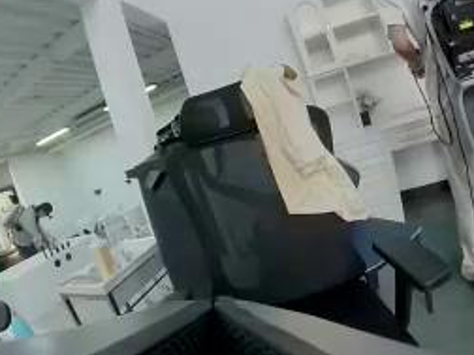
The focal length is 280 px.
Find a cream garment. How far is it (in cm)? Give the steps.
Location: (313, 183)
Edge pixels: (248, 71), (328, 211)
Span in pixels = √((328 − 248)² + (211 − 71)²) = 161 px
Actual span ≈ 46.7 cm
Depth = focal length × actual span ÷ span in pixels = 280 × 46.7 ÷ 161 = 81.2 cm
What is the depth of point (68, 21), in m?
2.45
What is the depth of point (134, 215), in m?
5.37
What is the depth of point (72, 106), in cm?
476.6
